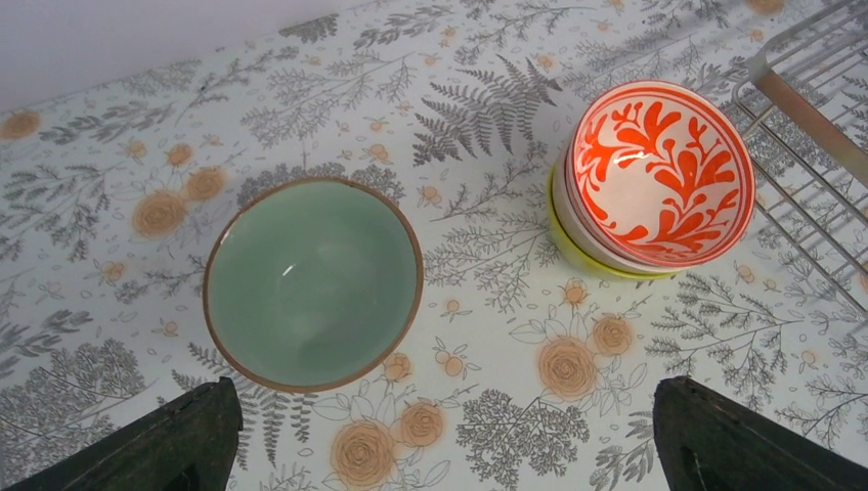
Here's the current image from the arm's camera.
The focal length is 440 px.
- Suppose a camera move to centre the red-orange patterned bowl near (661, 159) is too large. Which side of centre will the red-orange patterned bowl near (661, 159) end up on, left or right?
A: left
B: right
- A
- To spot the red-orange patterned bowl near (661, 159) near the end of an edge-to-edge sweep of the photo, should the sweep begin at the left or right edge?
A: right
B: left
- B
